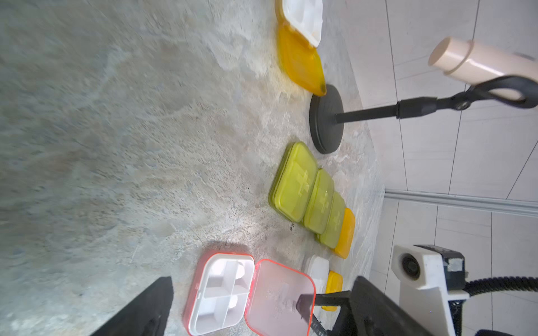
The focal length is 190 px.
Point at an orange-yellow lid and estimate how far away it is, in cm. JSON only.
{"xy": [342, 247], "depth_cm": 38.8}
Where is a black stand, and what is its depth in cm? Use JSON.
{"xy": [329, 118], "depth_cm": 31.5}
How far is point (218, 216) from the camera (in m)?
0.185
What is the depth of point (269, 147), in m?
0.233
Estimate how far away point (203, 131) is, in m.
0.167
